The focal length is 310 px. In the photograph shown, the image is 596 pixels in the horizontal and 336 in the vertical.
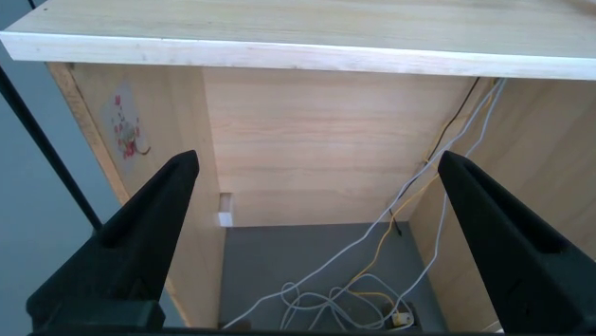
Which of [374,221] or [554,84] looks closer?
[554,84]

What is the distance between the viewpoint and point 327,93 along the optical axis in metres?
0.772

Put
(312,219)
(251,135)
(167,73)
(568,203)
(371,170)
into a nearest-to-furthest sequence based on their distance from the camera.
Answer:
(167,73) → (568,203) → (251,135) → (371,170) → (312,219)

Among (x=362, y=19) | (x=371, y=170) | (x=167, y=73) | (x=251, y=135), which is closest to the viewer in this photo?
(x=362, y=19)

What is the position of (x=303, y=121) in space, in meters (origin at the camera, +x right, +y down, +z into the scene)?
(0.011, -0.119, 0.822)

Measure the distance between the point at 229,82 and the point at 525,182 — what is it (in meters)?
0.706

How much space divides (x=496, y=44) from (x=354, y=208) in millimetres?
894

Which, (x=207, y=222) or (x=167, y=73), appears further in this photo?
(x=207, y=222)

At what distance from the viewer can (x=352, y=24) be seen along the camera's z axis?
0.892 ft

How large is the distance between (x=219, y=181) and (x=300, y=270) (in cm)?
40.4

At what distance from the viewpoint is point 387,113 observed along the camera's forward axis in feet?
2.752

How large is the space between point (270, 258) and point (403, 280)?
1.502 feet

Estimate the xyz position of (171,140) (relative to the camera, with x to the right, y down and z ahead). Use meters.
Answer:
(-0.192, -0.041, 0.474)

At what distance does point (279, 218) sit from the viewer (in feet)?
3.678

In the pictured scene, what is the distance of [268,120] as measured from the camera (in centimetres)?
80.5

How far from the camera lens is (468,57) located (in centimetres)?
25.1

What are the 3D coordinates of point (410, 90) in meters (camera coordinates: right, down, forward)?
(0.279, -0.192, 0.796)

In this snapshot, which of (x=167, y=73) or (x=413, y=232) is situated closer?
(x=167, y=73)

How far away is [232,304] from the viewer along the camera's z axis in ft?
3.154

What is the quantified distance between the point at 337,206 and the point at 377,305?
13.48 inches

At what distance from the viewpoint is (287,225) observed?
114.3 cm

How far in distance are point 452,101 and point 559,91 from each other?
23.0 cm

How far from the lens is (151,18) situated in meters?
0.245
